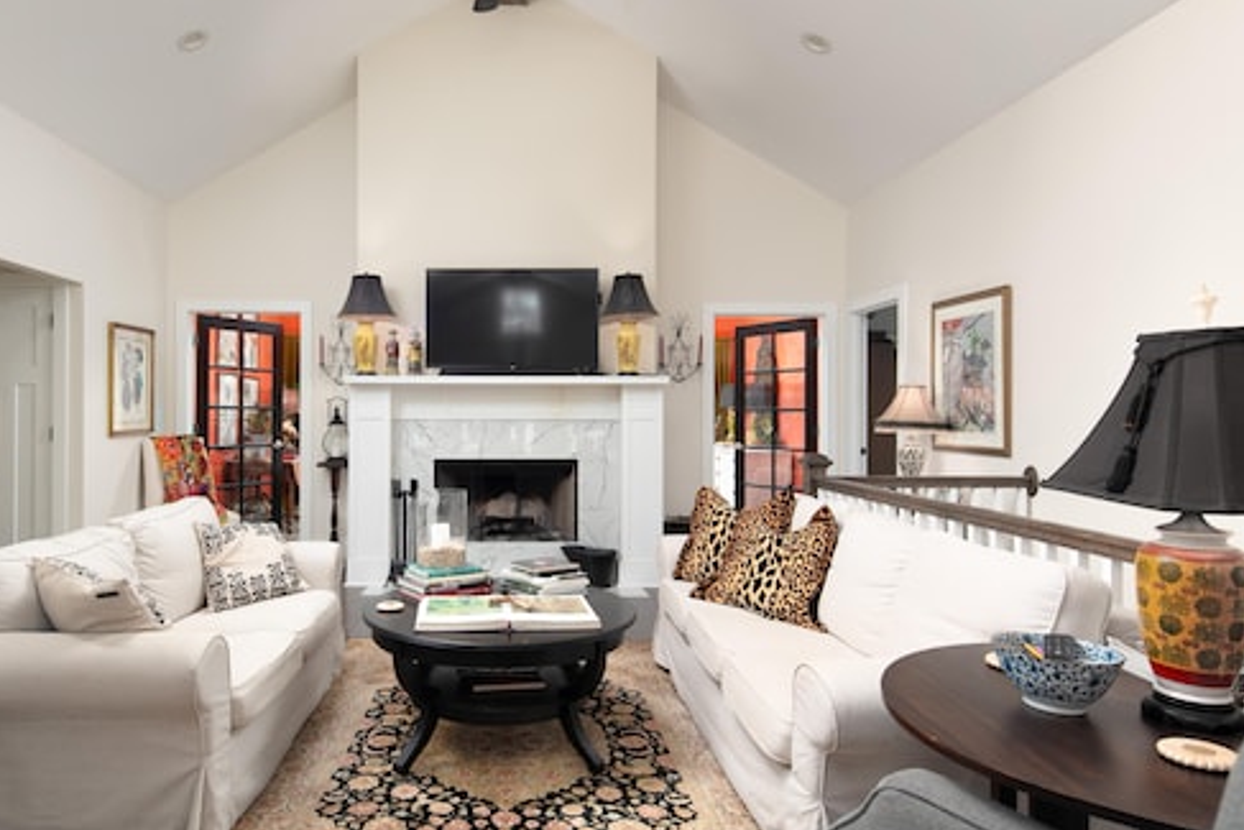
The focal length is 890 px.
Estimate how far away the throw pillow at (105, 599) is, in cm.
234.2
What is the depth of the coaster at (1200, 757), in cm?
137.5
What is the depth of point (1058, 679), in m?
1.568
